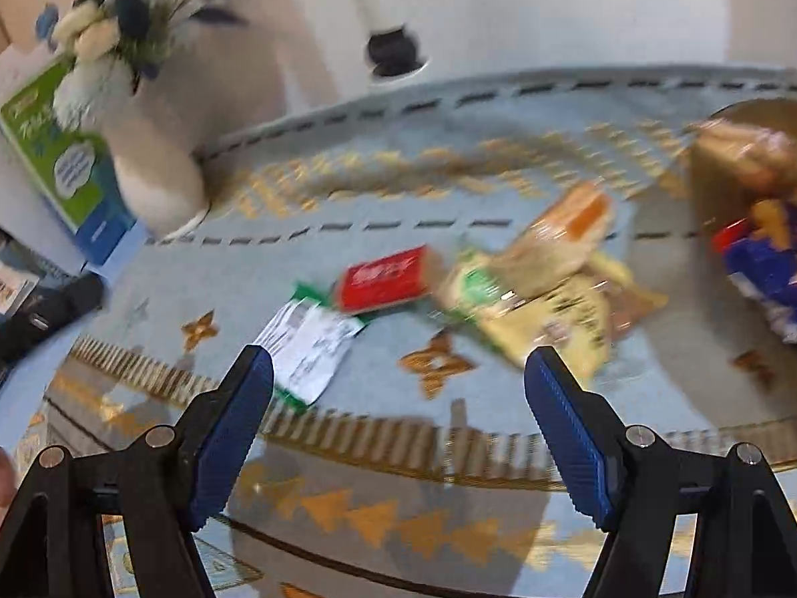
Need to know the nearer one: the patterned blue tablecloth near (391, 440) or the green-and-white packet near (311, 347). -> patterned blue tablecloth
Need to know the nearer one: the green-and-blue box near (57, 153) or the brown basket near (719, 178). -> brown basket
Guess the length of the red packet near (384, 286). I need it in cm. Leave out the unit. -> 6.7
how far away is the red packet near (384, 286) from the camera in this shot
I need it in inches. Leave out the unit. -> 9.0
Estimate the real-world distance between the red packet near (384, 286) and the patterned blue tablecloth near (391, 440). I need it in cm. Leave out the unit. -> 8.5
